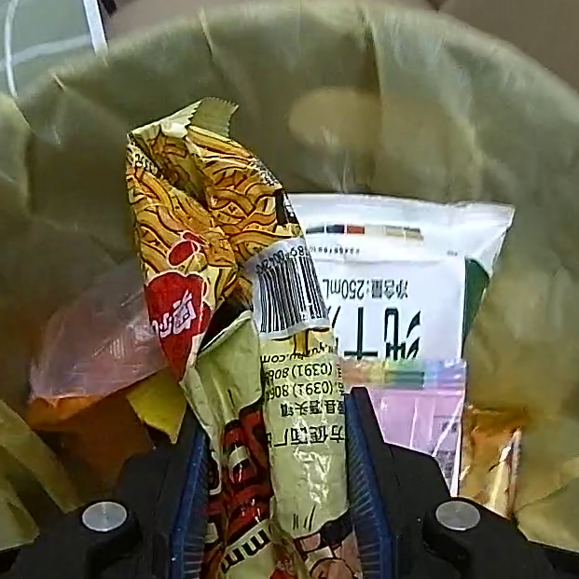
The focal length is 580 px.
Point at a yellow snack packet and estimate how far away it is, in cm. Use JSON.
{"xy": [220, 241], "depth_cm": 12.3}
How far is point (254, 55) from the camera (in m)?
0.153
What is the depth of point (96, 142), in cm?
14.5
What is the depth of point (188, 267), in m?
0.116
